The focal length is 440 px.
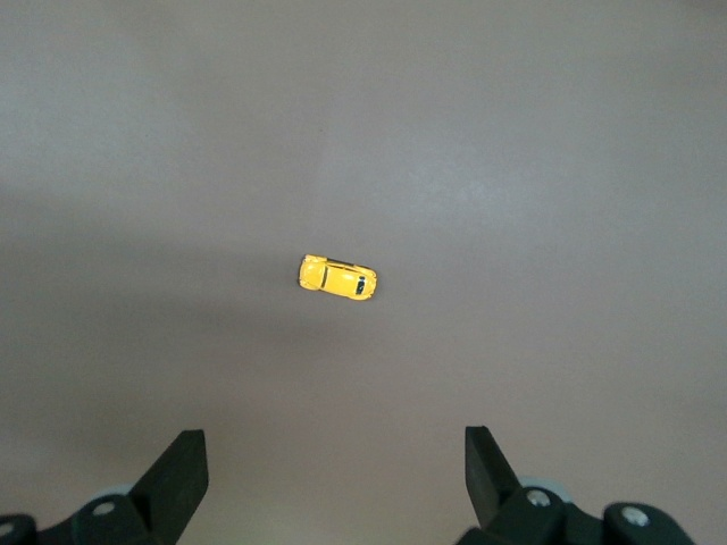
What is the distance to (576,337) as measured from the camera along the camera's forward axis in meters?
0.63

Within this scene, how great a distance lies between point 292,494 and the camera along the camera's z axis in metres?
0.67

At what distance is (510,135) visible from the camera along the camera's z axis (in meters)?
0.59

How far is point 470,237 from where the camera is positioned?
613 millimetres

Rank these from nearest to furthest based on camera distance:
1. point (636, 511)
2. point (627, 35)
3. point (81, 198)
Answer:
point (636, 511), point (627, 35), point (81, 198)

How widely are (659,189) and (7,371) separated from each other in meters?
0.98

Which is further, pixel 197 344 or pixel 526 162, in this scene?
pixel 197 344

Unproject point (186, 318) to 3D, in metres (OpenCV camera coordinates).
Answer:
(-0.261, 0.064, 0.639)

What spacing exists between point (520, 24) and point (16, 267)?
0.78 metres

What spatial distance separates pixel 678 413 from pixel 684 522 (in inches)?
6.84

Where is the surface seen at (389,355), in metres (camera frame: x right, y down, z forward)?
(0.033, 0.118, 0.638)

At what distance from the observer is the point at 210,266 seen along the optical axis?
2.061 feet

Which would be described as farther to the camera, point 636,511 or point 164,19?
point 164,19

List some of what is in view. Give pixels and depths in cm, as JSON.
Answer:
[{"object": "car", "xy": [337, 277], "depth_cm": 59.2}]

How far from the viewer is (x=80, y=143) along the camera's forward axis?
2.002ft

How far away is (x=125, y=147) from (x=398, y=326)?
0.46 metres

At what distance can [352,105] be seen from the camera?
59.3 centimetres

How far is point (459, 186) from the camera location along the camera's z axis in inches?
23.76
